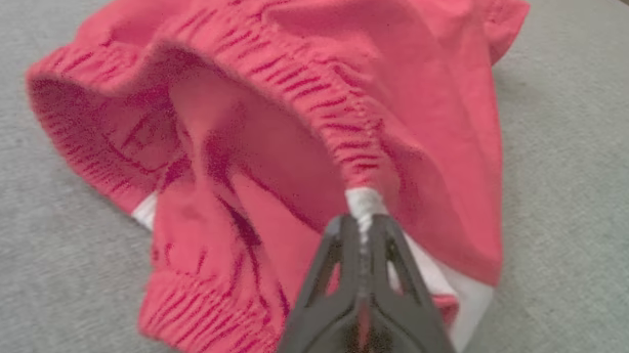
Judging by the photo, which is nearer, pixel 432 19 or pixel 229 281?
pixel 229 281

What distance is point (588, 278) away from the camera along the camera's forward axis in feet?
0.625

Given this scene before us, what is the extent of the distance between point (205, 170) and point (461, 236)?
0.226ft

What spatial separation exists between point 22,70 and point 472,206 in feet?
0.611

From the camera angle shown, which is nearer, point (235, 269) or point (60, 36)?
point (235, 269)

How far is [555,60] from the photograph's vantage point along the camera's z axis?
326 millimetres

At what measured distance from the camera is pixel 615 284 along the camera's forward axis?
192 millimetres

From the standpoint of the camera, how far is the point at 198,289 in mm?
124

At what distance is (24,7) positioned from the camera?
0.257 metres

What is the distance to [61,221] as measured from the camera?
0.530ft

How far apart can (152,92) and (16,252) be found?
6.2 cm

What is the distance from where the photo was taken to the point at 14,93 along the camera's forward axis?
0.660 feet

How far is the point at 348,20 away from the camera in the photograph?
13.3 cm

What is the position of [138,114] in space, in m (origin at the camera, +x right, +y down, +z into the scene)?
(-0.052, -0.019, 0.156)

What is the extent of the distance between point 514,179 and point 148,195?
155 mm

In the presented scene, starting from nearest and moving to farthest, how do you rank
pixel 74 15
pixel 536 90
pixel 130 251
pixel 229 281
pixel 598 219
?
1. pixel 229 281
2. pixel 130 251
3. pixel 598 219
4. pixel 74 15
5. pixel 536 90

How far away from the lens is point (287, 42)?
0.117m

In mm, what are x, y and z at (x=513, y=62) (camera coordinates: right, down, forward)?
(125, -72, 307)

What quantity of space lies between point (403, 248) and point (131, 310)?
9.1 centimetres

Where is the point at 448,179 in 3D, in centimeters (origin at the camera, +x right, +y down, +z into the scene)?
(3.7, 0.1, 13.6)

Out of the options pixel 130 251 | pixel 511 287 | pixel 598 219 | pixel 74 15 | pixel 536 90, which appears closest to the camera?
pixel 130 251

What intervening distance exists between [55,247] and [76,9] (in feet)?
0.504

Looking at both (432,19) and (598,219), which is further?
(598,219)
